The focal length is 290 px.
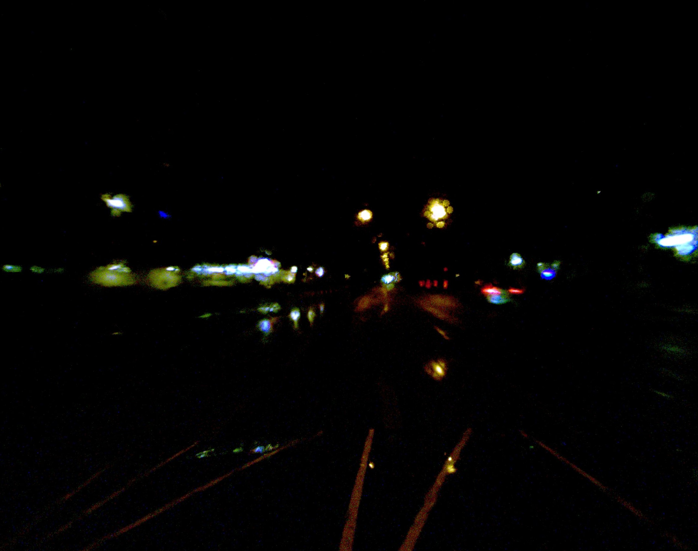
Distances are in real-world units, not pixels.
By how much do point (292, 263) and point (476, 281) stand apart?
30144 mm

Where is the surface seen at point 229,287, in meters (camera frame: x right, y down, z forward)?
(-12.14, 1.29, 31.07)

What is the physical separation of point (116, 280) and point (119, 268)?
126 centimetres

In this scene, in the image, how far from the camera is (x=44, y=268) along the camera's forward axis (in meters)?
25.6

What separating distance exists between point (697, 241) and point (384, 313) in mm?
40550

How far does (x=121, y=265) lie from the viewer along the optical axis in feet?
92.8

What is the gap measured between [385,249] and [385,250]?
0.23 meters

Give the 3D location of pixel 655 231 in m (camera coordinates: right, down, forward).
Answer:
(36.22, -5.23, 31.40)

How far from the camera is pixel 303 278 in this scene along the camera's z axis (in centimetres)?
3369

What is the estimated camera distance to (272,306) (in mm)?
18877

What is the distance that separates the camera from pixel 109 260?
95.6 ft

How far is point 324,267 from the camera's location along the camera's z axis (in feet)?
131

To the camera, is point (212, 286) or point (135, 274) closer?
point (135, 274)

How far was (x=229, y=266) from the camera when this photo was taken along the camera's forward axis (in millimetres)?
34839

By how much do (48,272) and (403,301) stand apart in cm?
2911

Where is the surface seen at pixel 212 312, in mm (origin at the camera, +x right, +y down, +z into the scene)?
(-7909, 2169, 17678)

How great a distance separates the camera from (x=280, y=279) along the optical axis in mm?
38422

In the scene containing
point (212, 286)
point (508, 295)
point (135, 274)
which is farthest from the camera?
point (212, 286)

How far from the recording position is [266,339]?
8.08 meters

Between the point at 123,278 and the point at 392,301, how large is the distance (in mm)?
26025

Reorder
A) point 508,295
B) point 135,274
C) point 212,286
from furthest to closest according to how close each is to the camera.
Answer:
point 212,286 > point 135,274 > point 508,295
